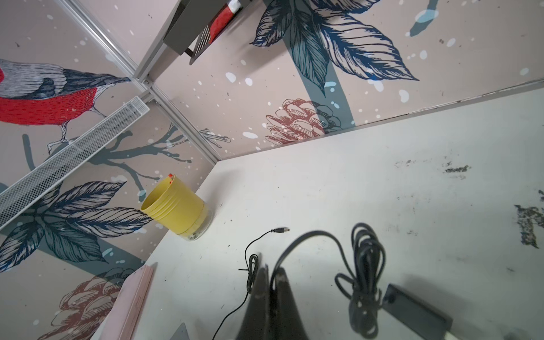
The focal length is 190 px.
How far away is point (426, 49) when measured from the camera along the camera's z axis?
0.350 m

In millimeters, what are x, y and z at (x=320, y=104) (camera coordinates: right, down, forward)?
(129, -164, 515)

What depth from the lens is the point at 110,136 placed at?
0.614 metres

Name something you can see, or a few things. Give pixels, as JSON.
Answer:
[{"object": "black adapter", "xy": [414, 307]}]

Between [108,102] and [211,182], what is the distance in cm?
42.6

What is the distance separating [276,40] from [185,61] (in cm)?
32.3

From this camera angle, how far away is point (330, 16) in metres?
0.378

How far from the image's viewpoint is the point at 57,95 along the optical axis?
562mm

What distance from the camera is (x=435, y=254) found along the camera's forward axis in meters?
0.232

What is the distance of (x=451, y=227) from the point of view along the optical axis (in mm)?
240

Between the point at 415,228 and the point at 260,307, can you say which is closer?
the point at 260,307

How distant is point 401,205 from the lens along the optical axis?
0.955 feet

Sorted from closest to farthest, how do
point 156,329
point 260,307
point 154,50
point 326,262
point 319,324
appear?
point 260,307, point 319,324, point 326,262, point 156,329, point 154,50

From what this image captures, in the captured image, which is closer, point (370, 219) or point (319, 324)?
point (319, 324)

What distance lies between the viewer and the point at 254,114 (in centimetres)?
64.2

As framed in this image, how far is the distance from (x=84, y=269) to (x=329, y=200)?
739 mm

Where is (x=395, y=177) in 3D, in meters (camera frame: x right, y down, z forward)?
(0.208, 0.012, 0.325)

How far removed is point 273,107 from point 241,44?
178mm
